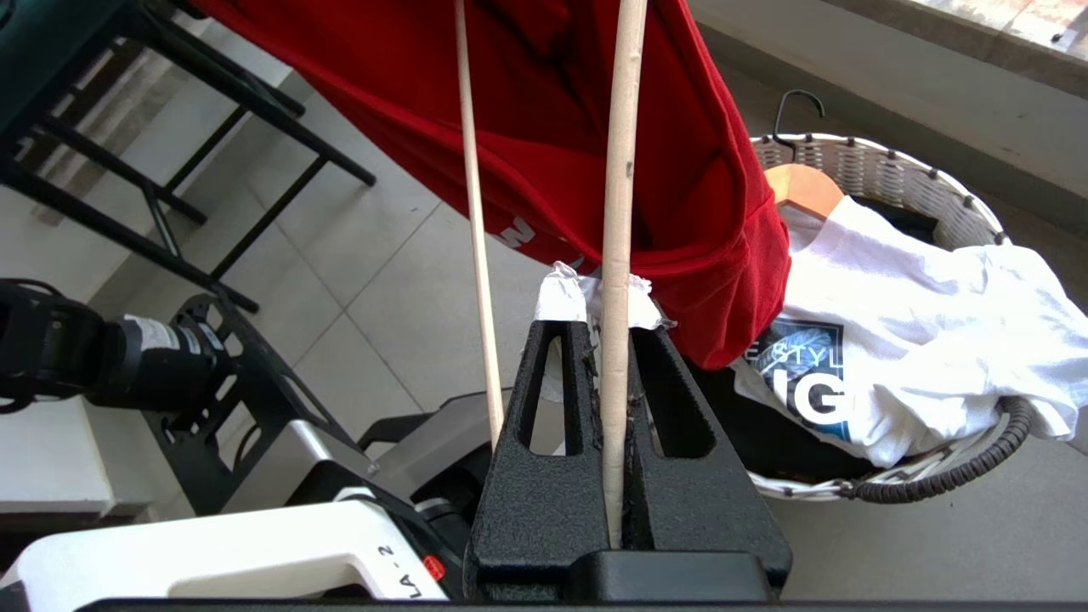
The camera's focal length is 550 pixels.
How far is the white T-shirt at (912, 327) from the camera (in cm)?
47.9
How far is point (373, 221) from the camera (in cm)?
123.3
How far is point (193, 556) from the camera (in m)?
0.30
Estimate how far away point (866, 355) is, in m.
0.47
